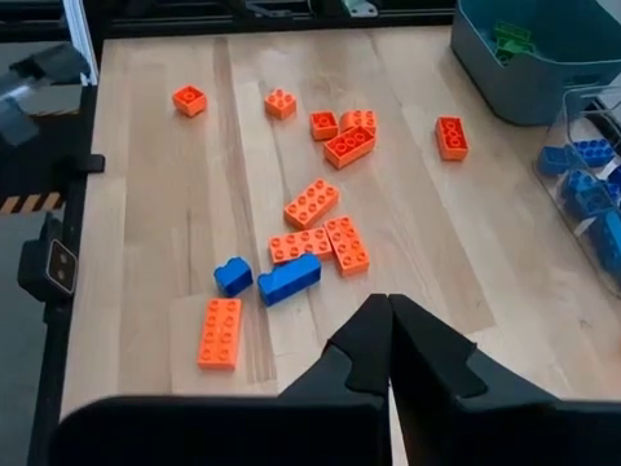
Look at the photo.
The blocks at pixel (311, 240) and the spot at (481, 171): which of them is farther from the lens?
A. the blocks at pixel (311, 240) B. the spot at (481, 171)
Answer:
B.
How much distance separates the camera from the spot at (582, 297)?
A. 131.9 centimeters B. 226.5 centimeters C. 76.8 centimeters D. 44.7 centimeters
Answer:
D.
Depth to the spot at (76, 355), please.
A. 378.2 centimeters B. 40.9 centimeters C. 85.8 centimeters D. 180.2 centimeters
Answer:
B.
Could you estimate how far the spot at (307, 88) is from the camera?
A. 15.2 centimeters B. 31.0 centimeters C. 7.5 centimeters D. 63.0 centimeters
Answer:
D.
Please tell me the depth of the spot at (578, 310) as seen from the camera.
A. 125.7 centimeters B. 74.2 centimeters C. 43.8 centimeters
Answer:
C.
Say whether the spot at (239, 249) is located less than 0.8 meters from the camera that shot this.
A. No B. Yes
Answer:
B.
